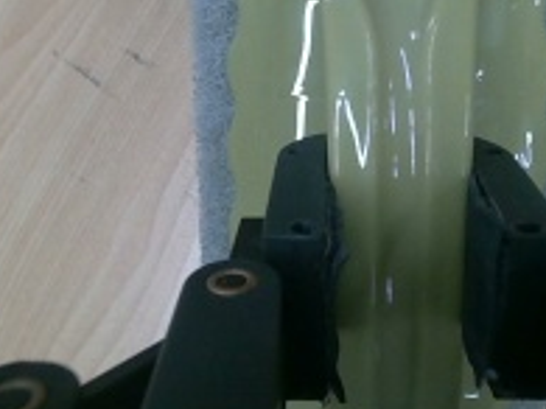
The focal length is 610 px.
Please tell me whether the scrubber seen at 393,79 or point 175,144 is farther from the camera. Probably point 175,144.
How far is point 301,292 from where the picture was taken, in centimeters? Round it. Somewhere near 8 centimeters.
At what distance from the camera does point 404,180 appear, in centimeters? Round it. I'd say 9 centimeters.
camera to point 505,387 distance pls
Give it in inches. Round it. 3 inches from the camera.
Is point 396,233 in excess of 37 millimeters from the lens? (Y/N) Y
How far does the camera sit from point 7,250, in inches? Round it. I'd say 12 inches.
